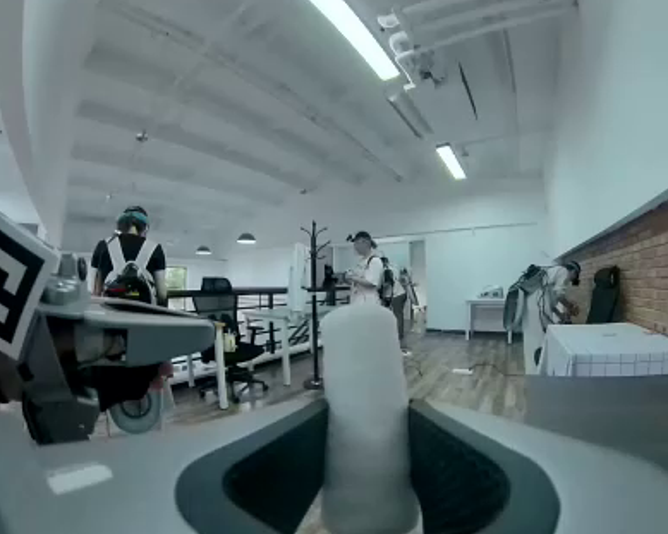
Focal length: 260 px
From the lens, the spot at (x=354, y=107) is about 10.1 feet away.
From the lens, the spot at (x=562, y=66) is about 4.5 feet away.
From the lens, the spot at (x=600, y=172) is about 3.8 feet away.
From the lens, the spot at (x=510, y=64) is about 5.5 feet away.
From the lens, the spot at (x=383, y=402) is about 0.3 feet away.
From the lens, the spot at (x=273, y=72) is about 8.2 feet away.
